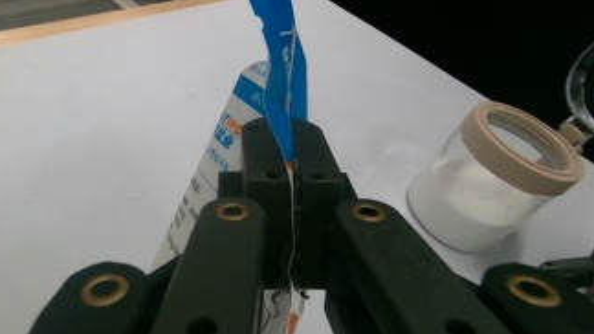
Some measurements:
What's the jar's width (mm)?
about 75 millimeters
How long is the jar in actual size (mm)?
about 116 millimeters
